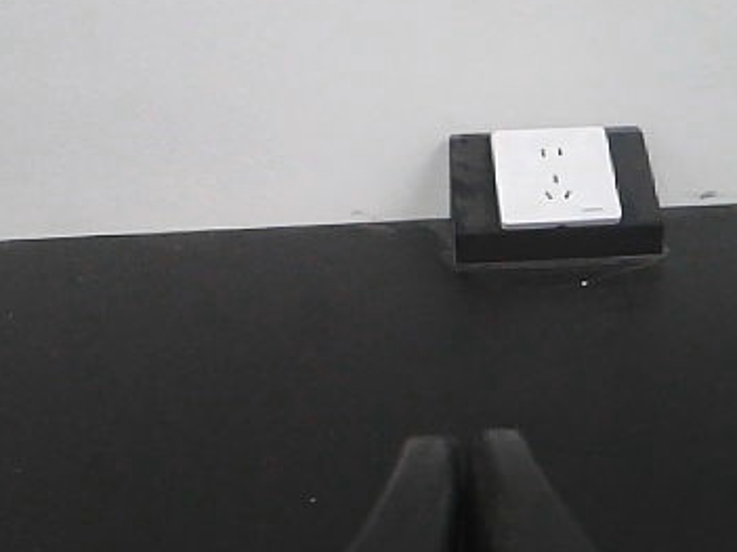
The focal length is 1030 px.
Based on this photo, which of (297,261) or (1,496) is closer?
(1,496)

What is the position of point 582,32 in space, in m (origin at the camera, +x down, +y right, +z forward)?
(-0.176, 0.153, 0.733)

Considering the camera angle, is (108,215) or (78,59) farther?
(108,215)

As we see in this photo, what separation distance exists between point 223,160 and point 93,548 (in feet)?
1.22

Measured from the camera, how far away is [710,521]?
1.492 ft

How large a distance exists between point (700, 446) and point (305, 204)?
386 millimetres

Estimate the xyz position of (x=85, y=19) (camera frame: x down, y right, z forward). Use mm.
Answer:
(-179, -196, 740)

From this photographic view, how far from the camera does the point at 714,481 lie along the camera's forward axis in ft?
1.58

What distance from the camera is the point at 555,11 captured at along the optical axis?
72.7 centimetres

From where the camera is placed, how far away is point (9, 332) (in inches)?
26.48

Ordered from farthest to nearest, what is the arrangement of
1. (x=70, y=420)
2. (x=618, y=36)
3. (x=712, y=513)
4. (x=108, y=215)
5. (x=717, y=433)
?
1. (x=108, y=215)
2. (x=618, y=36)
3. (x=70, y=420)
4. (x=717, y=433)
5. (x=712, y=513)

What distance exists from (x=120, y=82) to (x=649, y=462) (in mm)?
468

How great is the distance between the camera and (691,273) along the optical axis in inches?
26.83

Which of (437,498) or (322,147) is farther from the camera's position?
(322,147)

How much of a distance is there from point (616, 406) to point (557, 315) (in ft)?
0.35

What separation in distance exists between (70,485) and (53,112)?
1.126 feet

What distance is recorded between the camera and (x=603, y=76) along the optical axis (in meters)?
0.75

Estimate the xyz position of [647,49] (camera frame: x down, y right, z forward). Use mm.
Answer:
(-165, 202, 737)

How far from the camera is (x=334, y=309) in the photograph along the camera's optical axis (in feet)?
2.20

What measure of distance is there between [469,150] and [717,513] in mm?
361

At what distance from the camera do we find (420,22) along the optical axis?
73.3 cm

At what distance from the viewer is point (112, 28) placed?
74.2 centimetres

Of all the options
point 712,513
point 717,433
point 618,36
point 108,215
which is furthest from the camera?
point 108,215
